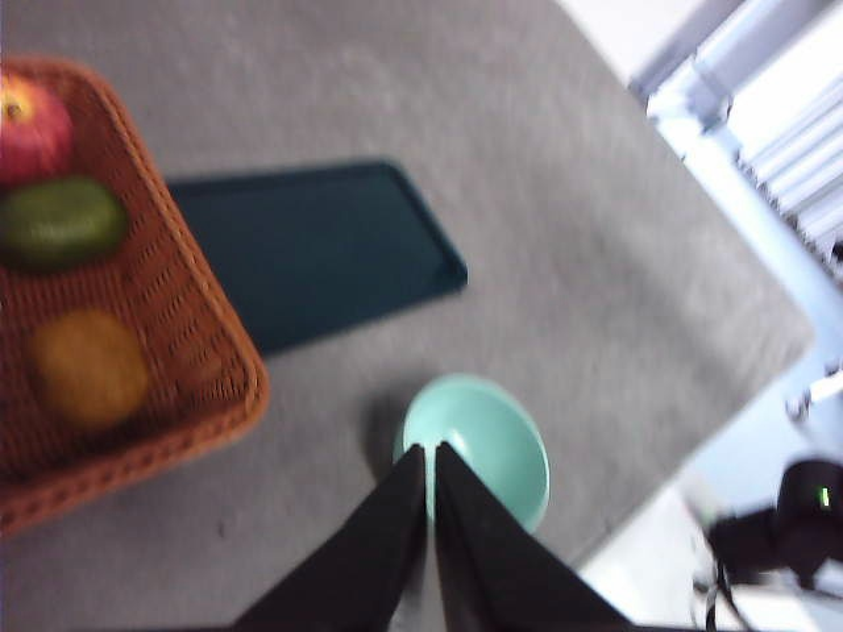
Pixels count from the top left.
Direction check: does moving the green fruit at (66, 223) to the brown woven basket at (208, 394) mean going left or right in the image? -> right
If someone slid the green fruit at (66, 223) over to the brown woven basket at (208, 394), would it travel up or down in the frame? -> down
